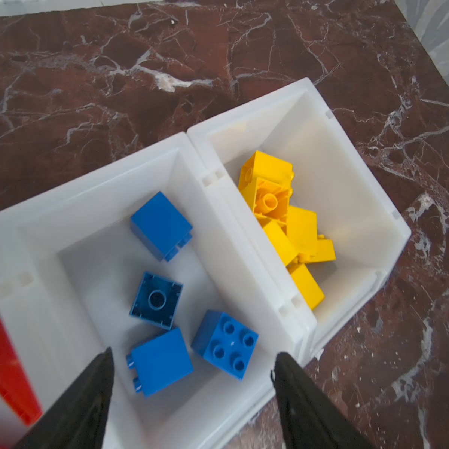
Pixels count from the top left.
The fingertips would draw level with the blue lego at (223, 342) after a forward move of 0.06 meters.
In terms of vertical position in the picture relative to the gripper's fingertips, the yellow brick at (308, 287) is further up.
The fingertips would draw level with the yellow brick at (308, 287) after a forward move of 0.10 meters.
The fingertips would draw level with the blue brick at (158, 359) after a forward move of 0.06 meters.
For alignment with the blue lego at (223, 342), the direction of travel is right.
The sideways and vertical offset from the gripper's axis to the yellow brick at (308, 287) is 0.10 meters right and 0.05 meters down.
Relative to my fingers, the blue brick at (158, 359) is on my left.
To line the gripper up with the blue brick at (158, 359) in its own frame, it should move 0.02 meters left and 0.08 meters down.
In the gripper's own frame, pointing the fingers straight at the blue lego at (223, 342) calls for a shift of 0.02 meters right and 0.06 meters down.
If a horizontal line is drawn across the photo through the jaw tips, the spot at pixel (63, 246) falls above it.
